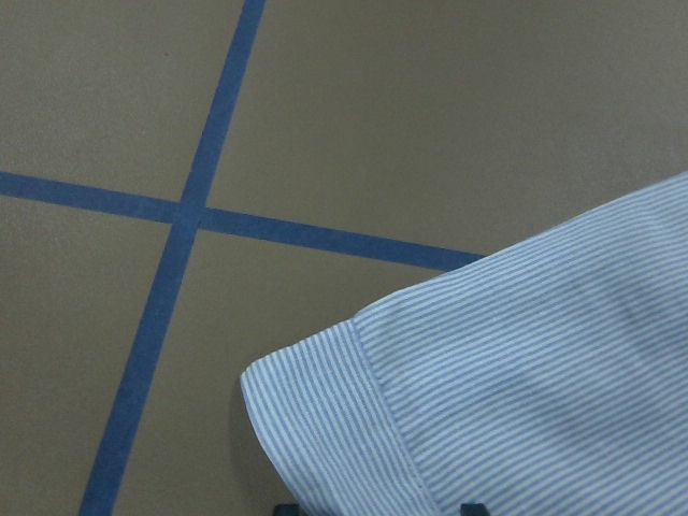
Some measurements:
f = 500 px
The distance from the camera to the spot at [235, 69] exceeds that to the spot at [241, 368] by 2 inches.
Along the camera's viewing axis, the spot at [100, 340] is 7 inches out.
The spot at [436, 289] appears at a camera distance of 7 inches.
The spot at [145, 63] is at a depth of 9 inches.
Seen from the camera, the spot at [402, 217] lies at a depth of 8 inches.
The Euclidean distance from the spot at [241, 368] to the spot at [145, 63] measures 6 inches.
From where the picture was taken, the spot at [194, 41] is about 9 inches away.
